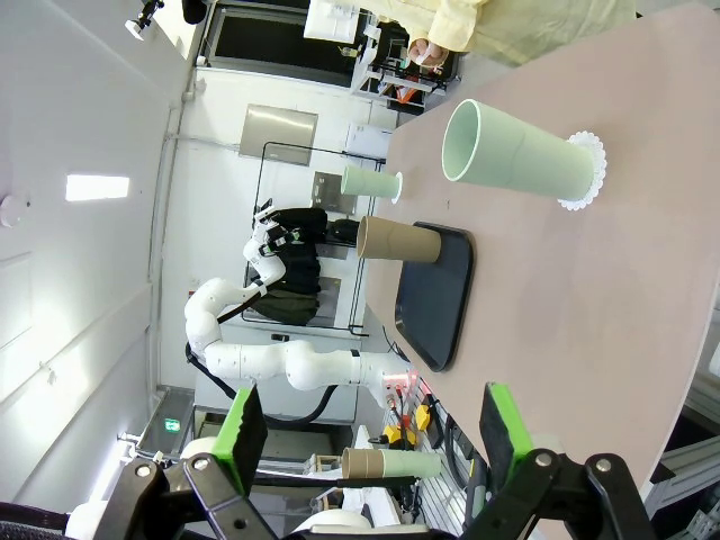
Relative to the camera, the spot at pixel column 230, row 32 is deeper than the spot at pixel column 482, row 25 by 3.3 meters.
Compared with the spot at pixel column 100, row 66, the spot at pixel column 223, row 72 is farther from the lens by 1.9 meters.
The distance from the camera to the spot at pixel column 350, row 39 comes out to 2.9 meters.
The distance from the camera to the spot at pixel column 187, row 59 comes out to 3.8 meters.
The distance from the camera to the spot at pixel column 24, row 404 is 1.7 meters.
